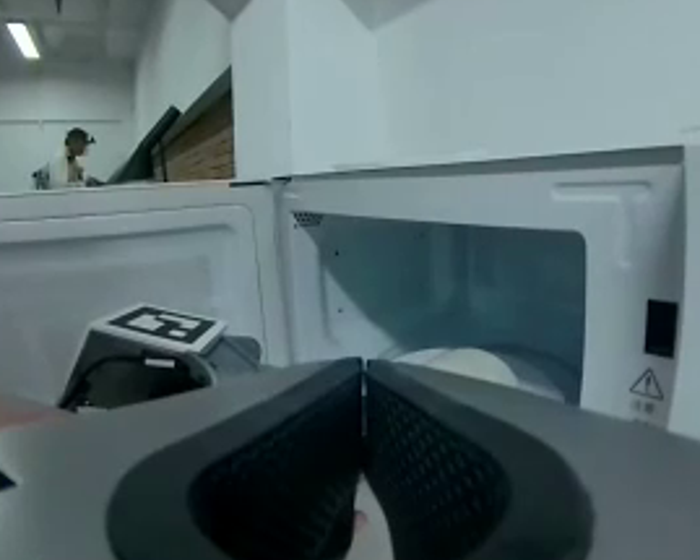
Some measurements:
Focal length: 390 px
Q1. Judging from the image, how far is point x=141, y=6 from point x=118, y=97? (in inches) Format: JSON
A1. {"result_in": 57.9}

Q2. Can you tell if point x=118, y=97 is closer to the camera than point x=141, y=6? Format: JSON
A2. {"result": false}

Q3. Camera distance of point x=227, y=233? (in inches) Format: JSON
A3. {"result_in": 14.3}

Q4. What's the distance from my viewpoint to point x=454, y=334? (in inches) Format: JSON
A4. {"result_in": 21.0}

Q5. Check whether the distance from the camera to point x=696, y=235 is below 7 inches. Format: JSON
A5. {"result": true}

